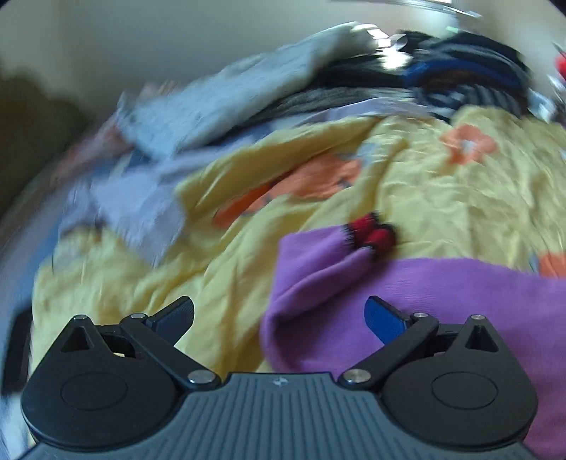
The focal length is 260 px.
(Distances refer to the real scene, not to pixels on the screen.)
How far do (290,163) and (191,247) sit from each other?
0.146 m

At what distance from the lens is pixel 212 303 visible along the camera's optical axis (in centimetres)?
17.6

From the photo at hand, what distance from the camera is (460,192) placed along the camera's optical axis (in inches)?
8.01

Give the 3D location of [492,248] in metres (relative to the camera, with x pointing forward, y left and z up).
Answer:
(0.156, -0.163, -0.010)

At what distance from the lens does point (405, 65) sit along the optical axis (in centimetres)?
48.7

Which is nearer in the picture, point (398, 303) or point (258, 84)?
point (398, 303)

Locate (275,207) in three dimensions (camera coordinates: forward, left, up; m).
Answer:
(0.244, 0.005, 0.026)

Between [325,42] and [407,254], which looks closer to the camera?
[407,254]

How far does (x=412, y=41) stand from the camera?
0.561 metres

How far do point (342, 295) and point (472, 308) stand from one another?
0.084 meters

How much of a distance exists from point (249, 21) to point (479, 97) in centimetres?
150.3

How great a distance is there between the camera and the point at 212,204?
26.8cm

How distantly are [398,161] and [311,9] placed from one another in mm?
1641

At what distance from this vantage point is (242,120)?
518 mm

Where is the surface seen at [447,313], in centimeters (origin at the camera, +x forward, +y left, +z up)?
(12.7, -9.6, -4.5)

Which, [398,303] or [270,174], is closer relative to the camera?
[398,303]

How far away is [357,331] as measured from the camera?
5.46 inches

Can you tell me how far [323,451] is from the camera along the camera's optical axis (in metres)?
0.038

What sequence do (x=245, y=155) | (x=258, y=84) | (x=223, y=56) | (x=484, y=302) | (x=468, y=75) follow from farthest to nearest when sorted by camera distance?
1. (x=223, y=56)
2. (x=258, y=84)
3. (x=468, y=75)
4. (x=245, y=155)
5. (x=484, y=302)

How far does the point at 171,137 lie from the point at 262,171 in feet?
0.983

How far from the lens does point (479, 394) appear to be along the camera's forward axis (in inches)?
1.71

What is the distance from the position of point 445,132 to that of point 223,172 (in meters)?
0.302

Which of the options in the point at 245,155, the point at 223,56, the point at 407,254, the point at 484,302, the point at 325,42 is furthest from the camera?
the point at 223,56
